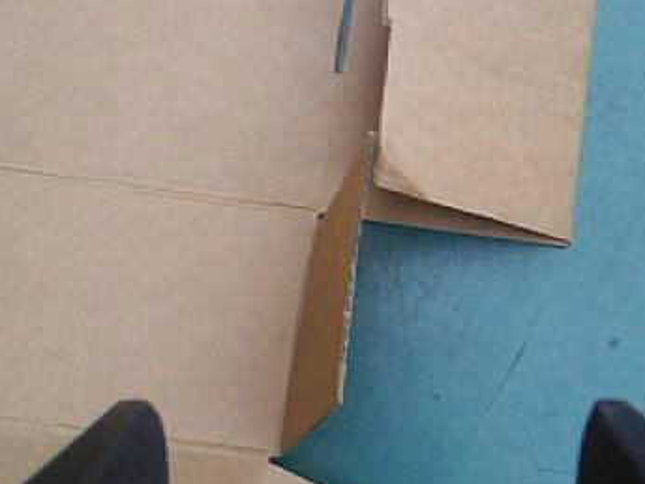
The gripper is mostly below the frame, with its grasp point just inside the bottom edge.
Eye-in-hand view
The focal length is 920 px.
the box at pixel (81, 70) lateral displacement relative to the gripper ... 12 cm left
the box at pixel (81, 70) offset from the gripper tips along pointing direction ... 28 cm
